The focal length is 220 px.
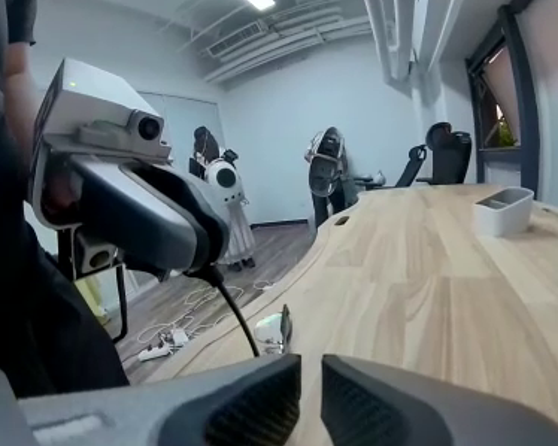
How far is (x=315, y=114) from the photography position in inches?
130.21

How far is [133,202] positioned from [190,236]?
0.033m

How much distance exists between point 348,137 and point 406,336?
339.3cm

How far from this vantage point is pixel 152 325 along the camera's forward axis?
5.573 ft

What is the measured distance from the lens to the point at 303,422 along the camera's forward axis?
0.465 feet

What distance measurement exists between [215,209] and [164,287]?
2830 millimetres

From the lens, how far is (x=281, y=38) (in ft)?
9.208

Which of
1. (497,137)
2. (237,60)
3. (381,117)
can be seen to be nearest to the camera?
(497,137)

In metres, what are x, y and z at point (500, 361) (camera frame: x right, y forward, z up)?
(0.202, 0.124, -0.126)

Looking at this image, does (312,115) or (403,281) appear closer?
(403,281)

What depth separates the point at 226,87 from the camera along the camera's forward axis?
152.39 inches

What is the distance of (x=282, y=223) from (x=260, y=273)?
6.090ft

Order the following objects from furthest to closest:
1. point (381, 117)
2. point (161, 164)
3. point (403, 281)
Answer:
point (381, 117) > point (403, 281) > point (161, 164)

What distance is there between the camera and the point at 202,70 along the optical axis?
345.5 cm

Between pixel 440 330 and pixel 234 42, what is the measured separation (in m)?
4.005

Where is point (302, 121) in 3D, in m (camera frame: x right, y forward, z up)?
(0.338, 3.431, 1.617)

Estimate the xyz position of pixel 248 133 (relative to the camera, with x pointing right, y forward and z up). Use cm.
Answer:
(-55.8, 390.0, 158.3)

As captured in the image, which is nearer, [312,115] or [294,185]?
[312,115]

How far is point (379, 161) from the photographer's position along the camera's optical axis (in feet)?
9.912

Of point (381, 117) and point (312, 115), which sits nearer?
point (381, 117)

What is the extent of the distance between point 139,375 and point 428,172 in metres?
3.320

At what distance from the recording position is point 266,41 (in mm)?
2847

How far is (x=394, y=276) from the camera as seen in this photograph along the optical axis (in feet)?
1.068
